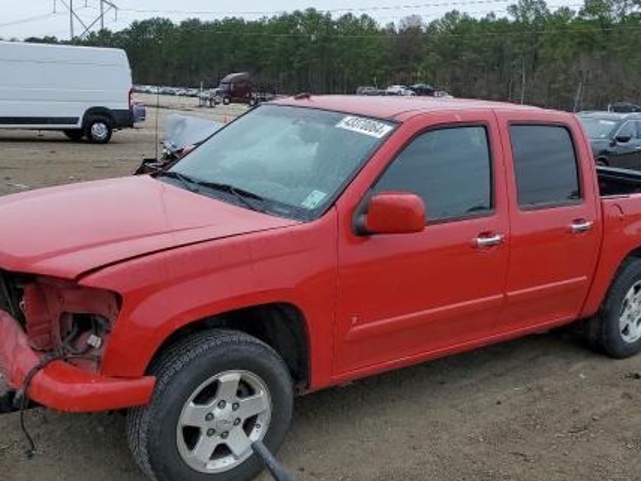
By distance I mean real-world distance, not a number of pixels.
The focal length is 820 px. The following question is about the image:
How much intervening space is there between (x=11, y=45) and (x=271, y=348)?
58.8 feet

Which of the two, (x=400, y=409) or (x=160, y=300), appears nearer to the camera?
(x=160, y=300)

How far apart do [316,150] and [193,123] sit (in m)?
8.15

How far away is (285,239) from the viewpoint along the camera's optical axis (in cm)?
368

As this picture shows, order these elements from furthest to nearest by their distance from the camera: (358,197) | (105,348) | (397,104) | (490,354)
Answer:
(490,354), (397,104), (358,197), (105,348)

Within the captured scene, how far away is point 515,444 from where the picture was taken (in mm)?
4329

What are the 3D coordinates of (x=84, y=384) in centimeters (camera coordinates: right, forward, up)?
(-92, 319, -56)

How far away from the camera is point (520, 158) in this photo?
188 inches

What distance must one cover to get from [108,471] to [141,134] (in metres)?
23.1

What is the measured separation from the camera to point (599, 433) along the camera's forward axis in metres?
4.51

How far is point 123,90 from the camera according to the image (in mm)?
21558

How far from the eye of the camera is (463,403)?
15.8 feet

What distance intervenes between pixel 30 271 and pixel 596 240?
3.48m

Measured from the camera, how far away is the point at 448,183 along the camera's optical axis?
4.39m

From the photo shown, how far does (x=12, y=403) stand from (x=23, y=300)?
0.45 meters

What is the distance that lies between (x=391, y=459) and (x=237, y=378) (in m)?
1.03

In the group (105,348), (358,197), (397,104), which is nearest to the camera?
(105,348)

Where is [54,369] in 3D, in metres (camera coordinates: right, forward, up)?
(-1.06, 3.28, -0.52)

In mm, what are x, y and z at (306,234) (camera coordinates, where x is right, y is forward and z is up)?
(-65, 3744, 26)

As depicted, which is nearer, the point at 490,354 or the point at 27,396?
the point at 27,396

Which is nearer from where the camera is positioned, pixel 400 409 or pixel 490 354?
pixel 400 409

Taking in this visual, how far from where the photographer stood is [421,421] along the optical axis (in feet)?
14.9

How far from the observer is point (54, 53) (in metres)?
20.3
